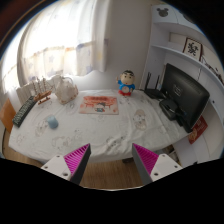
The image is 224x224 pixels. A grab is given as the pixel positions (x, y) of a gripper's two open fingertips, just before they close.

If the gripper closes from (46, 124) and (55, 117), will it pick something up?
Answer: Yes

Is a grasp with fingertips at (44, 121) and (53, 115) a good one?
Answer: No

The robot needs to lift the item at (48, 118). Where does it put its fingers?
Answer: [[47, 126], [58, 119]]

